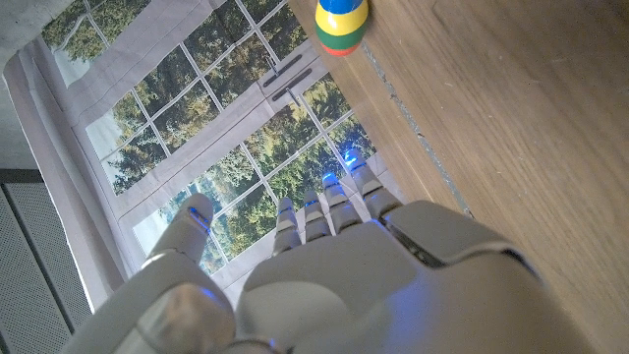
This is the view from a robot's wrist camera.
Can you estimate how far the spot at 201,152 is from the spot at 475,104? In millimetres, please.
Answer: 605 millimetres
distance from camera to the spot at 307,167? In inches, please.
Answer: 22.2 inches
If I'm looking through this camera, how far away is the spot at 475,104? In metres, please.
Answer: 0.172 metres
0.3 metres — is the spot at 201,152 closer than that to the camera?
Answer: Nope
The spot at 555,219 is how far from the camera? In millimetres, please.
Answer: 160 millimetres
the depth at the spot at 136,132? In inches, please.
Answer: 25.0 inches
